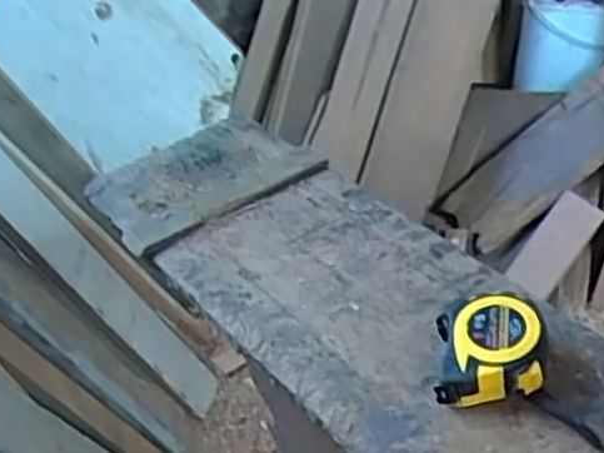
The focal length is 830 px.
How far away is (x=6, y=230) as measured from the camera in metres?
1.002

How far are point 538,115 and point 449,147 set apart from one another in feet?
0.508

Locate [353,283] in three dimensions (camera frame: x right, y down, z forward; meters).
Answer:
(0.038, 0.042, 0.613)

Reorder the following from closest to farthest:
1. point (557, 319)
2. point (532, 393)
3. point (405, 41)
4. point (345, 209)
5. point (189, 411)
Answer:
point (532, 393)
point (557, 319)
point (345, 209)
point (189, 411)
point (405, 41)

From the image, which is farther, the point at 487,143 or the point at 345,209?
the point at 487,143

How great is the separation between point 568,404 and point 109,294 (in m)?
0.722

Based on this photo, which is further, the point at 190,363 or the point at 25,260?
the point at 190,363

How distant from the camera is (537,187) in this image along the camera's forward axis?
1.356 metres

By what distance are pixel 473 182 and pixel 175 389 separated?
0.607 metres

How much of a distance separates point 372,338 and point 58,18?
853 millimetres

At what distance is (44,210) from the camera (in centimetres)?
104.1

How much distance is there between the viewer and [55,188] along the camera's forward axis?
1108mm

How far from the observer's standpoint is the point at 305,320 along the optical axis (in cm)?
58.6

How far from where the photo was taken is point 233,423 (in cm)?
117.4

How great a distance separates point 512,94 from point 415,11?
8.39 inches

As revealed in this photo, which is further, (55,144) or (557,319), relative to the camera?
(55,144)

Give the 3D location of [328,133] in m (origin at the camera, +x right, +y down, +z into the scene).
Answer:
(0.043, -0.154, 1.365)

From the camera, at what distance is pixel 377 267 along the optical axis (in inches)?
24.63

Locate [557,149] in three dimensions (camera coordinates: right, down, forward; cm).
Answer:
(42.0, -12.6, 135.8)

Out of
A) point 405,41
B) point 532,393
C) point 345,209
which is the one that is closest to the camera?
point 532,393

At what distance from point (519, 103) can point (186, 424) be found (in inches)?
29.36

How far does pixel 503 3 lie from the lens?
1.419 m

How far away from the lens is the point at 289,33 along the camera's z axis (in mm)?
1462
